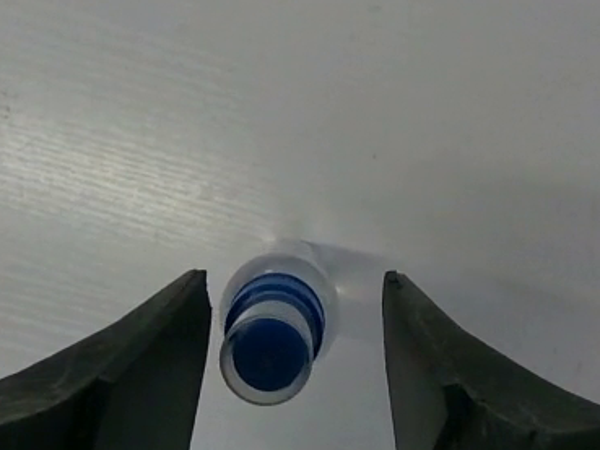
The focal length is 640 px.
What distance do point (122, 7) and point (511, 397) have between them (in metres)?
0.22

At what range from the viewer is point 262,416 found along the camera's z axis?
24.7cm

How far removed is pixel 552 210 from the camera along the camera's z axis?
0.802 feet

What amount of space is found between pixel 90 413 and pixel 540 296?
0.676 feet

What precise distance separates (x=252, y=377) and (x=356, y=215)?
0.443 feet

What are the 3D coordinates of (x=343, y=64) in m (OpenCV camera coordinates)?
(0.017, -0.062, 0.244)

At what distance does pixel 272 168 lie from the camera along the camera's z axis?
245mm

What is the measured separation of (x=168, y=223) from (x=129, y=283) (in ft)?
0.09

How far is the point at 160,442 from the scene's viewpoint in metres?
0.11

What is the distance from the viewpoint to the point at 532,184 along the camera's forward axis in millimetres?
244

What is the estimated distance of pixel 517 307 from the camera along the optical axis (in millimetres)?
245

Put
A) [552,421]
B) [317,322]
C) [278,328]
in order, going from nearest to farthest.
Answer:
[552,421]
[278,328]
[317,322]

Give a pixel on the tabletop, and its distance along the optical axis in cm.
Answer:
[434,17], 24.4 cm

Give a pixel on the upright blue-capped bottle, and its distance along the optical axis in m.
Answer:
(270,337), 0.119 m

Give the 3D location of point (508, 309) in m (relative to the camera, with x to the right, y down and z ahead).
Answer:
(0.081, 0.033, 0.245)

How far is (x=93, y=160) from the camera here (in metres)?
0.25

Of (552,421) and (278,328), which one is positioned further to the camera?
(278,328)

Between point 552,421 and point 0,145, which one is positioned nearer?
point 552,421

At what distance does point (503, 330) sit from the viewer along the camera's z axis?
245 mm
